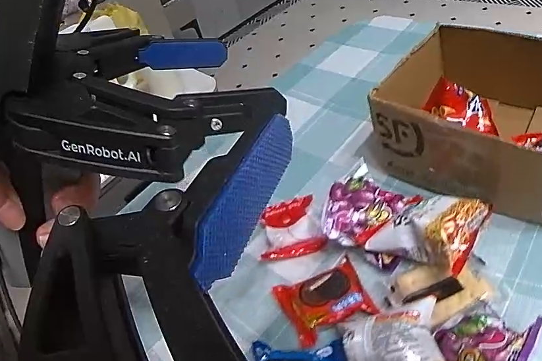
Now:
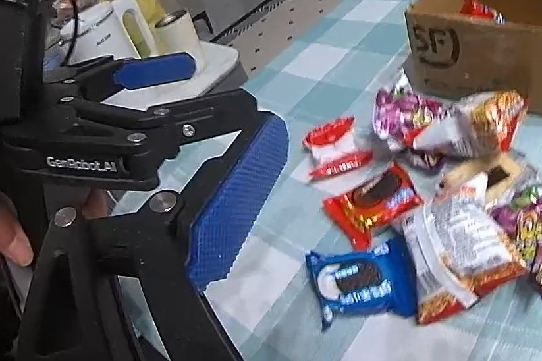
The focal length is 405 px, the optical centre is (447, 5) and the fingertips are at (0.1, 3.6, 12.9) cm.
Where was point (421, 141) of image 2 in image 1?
[374, 243]
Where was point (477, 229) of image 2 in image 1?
out of view
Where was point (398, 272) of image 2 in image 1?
out of view
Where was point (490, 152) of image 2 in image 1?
[446, 264]
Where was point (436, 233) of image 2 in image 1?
[374, 358]
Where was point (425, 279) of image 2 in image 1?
out of view
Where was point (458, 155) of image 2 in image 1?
[412, 259]
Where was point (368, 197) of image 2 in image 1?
[315, 296]
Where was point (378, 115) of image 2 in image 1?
[330, 212]
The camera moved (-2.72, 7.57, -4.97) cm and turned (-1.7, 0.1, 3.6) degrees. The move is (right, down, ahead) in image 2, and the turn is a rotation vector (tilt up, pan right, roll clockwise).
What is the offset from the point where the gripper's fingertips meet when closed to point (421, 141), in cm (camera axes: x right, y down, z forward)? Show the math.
In image 1: (374, 243)
Lens distortion: too large to triangulate
Depth ≈ 36.0 cm
Right of the camera ≈ -2.4 cm
Down from the camera ≈ 12.5 cm
From the fingertips = (right, down, depth) − fingertips = (-2.4, 12.5, 36.0) − (0.1, 3.6, 12.9) = (-2.5, 8.9, 23.1) cm
Between the fingers? no
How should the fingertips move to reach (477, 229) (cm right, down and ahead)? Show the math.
In image 1: out of view, so can't triangulate
Depth ≈ 23.9 cm
Right of the camera ≈ 2.0 cm
Down from the camera ≈ 14.9 cm
From the fingertips = (right, down, depth) − fingertips = (2.0, 14.9, 23.9) − (0.1, 3.6, 12.9) = (1.9, 11.3, 11.0) cm
Between the fingers? no
